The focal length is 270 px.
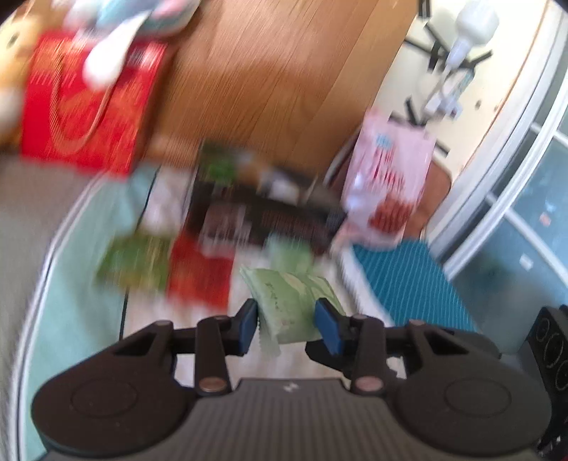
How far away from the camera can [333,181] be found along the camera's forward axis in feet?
1.798

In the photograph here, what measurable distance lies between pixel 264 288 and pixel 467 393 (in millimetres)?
117

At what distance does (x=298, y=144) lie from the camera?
47.9 cm

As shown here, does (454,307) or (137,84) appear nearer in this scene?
(137,84)

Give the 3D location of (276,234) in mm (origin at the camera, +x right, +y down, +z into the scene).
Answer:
(-19, -12, 328)

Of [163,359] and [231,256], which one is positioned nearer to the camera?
[163,359]

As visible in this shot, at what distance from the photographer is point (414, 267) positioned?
49.6 cm

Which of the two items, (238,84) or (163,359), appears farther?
(238,84)

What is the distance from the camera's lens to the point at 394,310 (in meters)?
0.364

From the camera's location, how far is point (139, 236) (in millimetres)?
237

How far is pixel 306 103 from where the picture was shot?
0.416 metres

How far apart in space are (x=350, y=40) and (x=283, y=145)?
0.776 feet

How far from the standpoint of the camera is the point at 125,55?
182 mm

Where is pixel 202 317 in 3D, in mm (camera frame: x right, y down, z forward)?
(-79, 65, 221)

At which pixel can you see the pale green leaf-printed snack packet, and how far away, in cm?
(288, 306), 14.3 cm

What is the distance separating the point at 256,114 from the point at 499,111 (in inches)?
27.28

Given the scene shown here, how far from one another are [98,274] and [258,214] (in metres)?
0.186

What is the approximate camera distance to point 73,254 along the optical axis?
18.3 cm
